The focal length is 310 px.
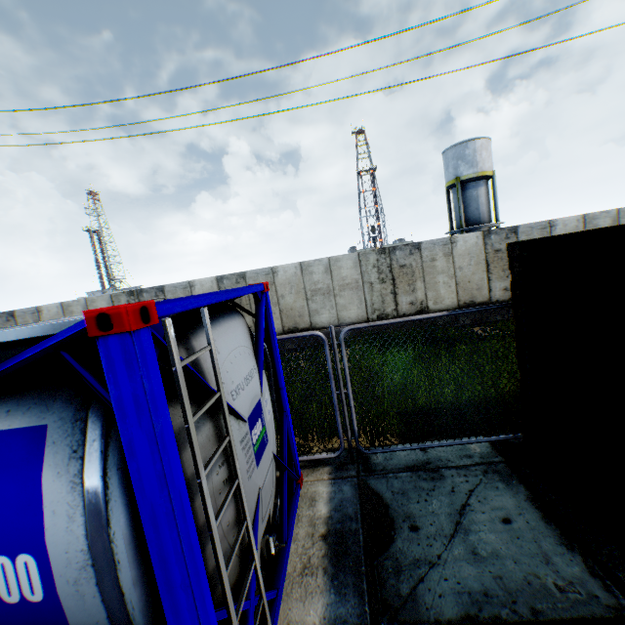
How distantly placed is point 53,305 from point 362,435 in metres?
15.4

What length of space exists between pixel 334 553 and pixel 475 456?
2.52m

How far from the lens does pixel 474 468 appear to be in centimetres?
437

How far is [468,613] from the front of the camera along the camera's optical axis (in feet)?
8.66

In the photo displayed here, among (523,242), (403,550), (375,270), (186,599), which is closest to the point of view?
(186,599)

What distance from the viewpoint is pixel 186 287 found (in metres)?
13.6

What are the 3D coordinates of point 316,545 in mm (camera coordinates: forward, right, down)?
(3545, 50, 2642)

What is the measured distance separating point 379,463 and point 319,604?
217cm

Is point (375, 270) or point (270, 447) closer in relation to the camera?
point (270, 447)

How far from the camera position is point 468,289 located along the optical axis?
12633 mm

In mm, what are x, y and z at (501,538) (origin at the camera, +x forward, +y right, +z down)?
(3264, 1974, 2361)

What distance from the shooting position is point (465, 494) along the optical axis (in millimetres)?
3928

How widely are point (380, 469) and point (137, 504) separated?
378 centimetres

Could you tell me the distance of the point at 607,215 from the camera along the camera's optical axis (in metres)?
11.9

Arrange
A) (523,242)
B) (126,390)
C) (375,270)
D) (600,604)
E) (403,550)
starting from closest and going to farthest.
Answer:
(126,390) → (600,604) → (403,550) → (523,242) → (375,270)

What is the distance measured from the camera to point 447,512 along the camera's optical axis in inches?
146

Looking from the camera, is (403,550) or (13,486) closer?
(13,486)

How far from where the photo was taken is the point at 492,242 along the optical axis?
12.3 m

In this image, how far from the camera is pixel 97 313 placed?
4.85 feet

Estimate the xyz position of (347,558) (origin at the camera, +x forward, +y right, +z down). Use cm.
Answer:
(333, 37, 262)

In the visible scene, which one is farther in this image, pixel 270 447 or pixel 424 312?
pixel 424 312

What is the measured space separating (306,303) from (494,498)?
1012 cm

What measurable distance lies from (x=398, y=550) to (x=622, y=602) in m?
1.79
